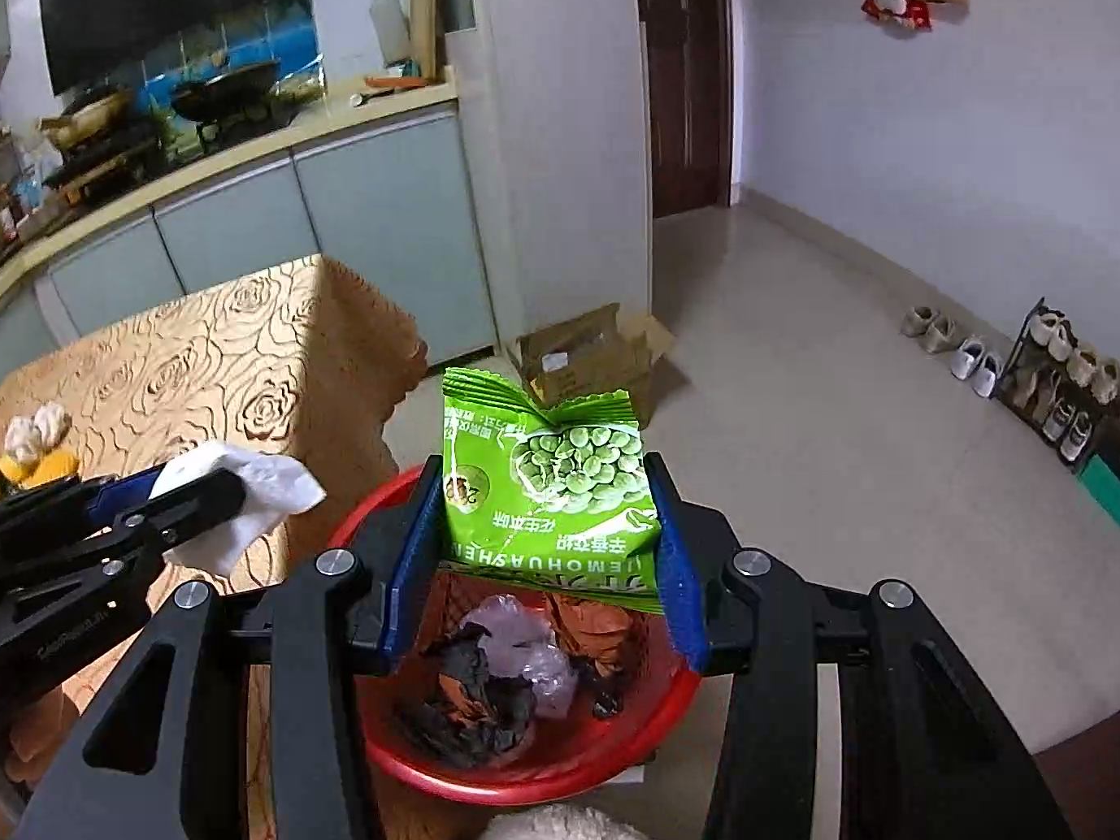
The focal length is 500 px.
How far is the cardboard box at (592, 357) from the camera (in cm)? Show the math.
Physical size ≈ 29.9 cm
Edges: (518, 342), (651, 369)
Size in the image = √((651 − 518)² + (369 − 342)²) = 136 px
Distance = focal length × physical size ÷ size in the image = 500 × 29.9 ÷ 136 = 109.9 cm
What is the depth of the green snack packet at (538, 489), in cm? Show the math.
Physical size ≈ 4.3 cm
Edges: (444, 489), (648, 491)
Size in the image = √((648 − 444)² + (491 − 489)²) = 204 px
Distance = focal length × physical size ÷ size in the image = 500 × 4.3 ÷ 204 = 10.5 cm
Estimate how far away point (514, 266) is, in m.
1.030
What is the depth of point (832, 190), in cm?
170.6
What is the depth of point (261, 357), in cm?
40.0
